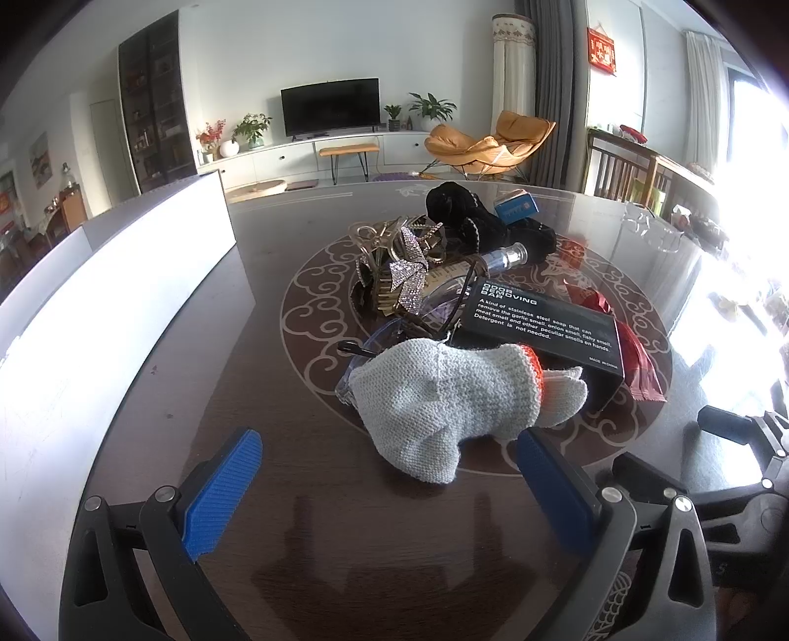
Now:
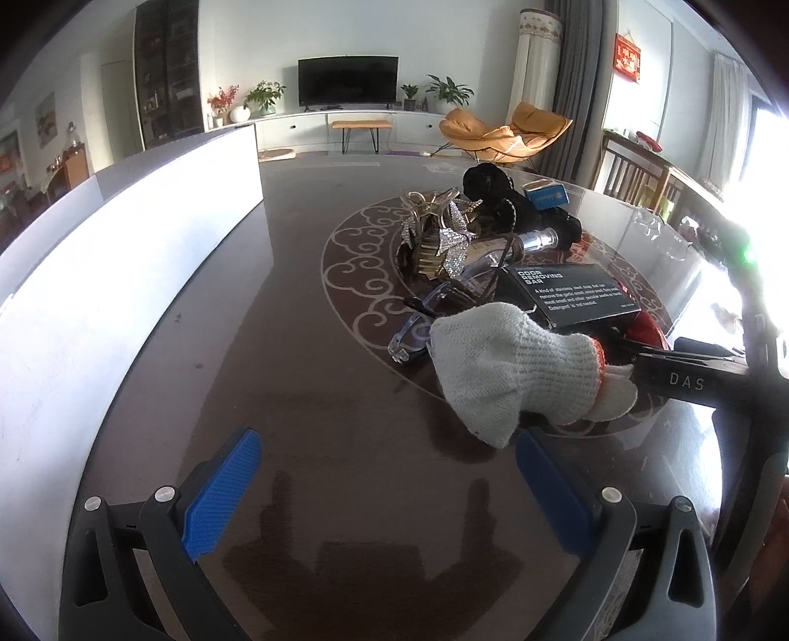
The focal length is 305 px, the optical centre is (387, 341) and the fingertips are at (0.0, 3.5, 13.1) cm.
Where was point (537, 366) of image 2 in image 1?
[464, 396]
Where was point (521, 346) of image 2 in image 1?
[441, 381]
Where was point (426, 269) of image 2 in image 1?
[384, 304]
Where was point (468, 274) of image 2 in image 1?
[427, 305]
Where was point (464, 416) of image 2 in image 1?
[399, 465]
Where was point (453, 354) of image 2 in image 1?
[372, 406]
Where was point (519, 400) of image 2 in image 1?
[453, 434]
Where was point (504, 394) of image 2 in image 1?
[433, 434]
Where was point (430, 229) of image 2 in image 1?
[387, 261]
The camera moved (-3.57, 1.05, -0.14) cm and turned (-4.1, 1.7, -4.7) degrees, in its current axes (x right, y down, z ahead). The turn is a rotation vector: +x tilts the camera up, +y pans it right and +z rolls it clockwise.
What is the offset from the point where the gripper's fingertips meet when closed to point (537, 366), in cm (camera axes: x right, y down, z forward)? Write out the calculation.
In image 1: (464, 396)
Lens distortion: too large to triangulate
Estimated depth ≈ 11.4 cm
Right of the camera ≈ 6.2 cm
Down from the camera ≈ 1.0 cm
Offset = (right, down, depth) − fingertips = (6.2, 1.0, 11.4) − (0.0, 3.5, 13.1) = (6.2, -2.5, -1.7) cm
If I closed now, would that point be between the fingertips? no
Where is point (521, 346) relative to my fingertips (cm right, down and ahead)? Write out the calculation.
In image 1: (441, 381)
Lens distortion: too large to triangulate
Estimated depth ≈ 11.6 cm
Right of the camera ≈ 5.5 cm
Down from the camera ≈ 0.2 cm
Offset = (right, down, depth) − fingertips = (5.5, 0.2, 11.6) − (0.0, 3.5, 13.1) = (5.5, -3.3, -1.5) cm
If I closed now, would that point be between the fingertips? no
